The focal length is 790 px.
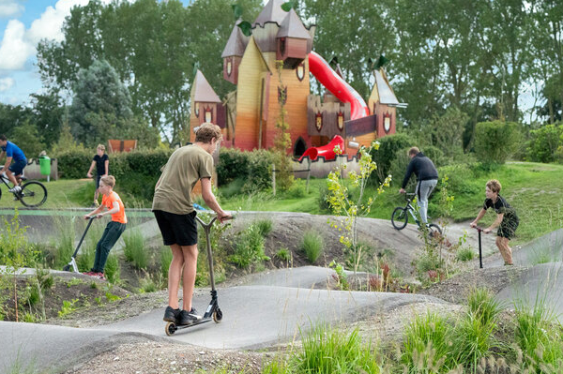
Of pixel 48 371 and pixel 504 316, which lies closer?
pixel 48 371

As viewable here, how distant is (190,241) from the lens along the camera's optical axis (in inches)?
280

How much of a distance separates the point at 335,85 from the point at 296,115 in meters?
2.57

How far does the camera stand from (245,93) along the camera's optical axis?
32013 millimetres

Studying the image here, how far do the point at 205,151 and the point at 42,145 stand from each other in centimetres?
5372

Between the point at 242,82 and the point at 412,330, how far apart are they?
26295mm

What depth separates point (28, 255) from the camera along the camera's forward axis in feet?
37.3

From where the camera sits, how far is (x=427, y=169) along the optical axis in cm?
1582

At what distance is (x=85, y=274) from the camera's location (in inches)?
430

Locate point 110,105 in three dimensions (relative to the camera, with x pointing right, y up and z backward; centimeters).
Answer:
(-1203, 574, -5476)

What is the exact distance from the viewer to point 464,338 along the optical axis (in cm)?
631

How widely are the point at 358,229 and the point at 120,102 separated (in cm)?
4298

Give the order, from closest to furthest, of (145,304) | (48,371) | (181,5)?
(48,371) < (145,304) < (181,5)

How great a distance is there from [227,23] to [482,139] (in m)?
33.5

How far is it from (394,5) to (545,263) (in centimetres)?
4035

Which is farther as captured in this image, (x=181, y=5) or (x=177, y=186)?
(x=181, y=5)

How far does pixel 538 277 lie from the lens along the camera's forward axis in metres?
9.73

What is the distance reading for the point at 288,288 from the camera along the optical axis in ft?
29.1

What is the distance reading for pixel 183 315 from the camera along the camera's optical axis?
742 cm

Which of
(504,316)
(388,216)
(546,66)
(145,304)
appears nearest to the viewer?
(504,316)

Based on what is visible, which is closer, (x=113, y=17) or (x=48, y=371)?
(x=48, y=371)

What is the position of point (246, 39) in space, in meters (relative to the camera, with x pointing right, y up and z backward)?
(-1.44, 6.03, -32.15)

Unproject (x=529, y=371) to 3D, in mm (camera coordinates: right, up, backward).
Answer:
(1767, -1319, -5814)
